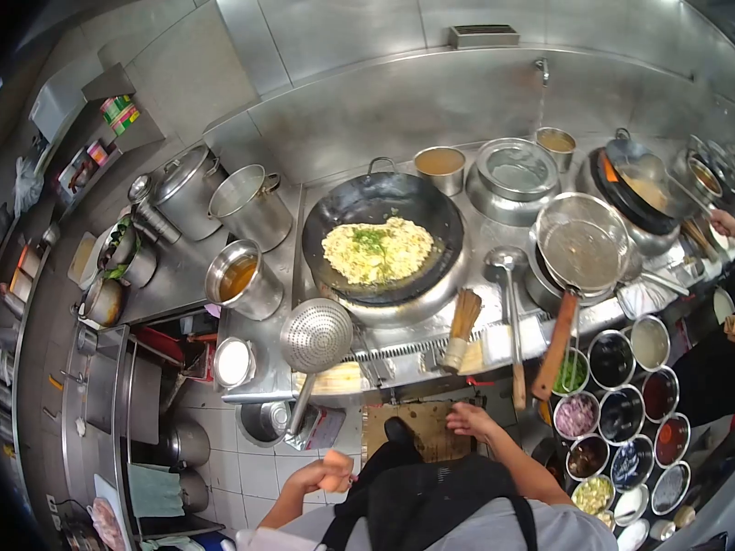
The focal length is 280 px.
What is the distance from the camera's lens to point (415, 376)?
700mm

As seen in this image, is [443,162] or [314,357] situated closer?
[314,357]

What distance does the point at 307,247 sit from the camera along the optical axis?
82.4 centimetres

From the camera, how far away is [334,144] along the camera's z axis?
1120 millimetres

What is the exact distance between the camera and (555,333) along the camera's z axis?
49.1cm

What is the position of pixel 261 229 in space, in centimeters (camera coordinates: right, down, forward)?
(-41.4, -17.4, 104.0)

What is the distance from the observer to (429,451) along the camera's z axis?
1217mm

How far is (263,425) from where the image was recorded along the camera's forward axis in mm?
1118

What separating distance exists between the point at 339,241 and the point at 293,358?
383 millimetres

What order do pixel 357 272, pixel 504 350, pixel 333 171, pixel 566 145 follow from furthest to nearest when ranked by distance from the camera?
pixel 333 171, pixel 566 145, pixel 357 272, pixel 504 350

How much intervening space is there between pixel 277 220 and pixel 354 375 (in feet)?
2.220

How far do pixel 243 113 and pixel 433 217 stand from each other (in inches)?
32.24

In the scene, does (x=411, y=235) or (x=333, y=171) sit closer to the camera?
(x=411, y=235)

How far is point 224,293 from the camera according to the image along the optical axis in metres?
0.907

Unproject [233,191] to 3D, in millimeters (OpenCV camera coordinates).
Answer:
(-536, -324, 995)

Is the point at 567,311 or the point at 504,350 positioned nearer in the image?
the point at 567,311

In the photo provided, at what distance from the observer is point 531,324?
62.7 cm

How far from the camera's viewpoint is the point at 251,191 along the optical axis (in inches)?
40.34

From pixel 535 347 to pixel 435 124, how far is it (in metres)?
0.975

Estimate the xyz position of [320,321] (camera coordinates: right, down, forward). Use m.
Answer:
(-0.150, 0.143, 0.879)

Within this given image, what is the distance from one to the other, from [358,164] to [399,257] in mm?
683

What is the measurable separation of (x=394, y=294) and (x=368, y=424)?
3.161ft

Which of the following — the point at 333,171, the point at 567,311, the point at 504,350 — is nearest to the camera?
the point at 567,311
